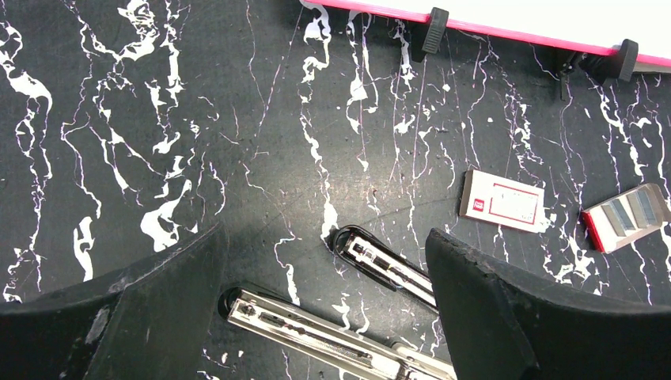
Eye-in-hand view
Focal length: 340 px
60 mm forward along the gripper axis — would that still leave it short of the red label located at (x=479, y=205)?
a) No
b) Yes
b) Yes
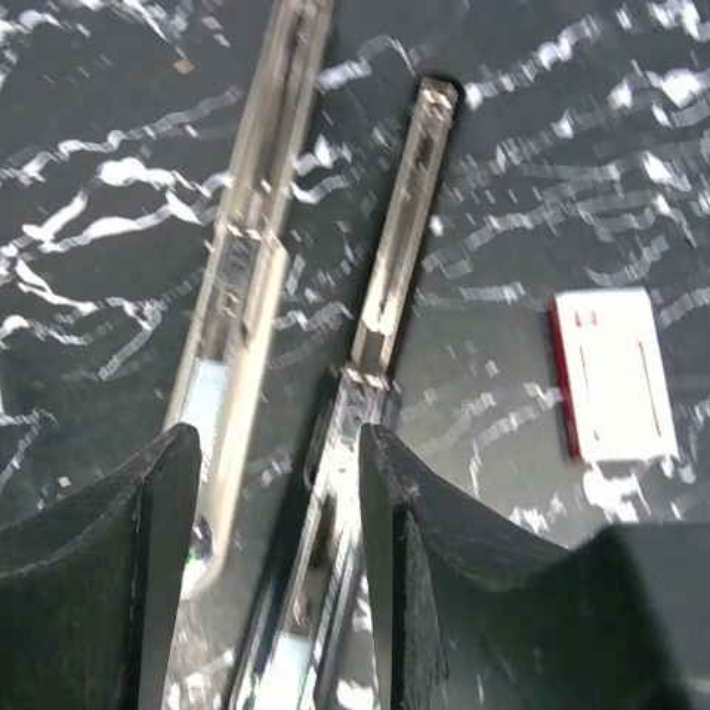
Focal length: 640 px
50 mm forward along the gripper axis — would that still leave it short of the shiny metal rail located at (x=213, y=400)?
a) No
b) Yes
b) Yes
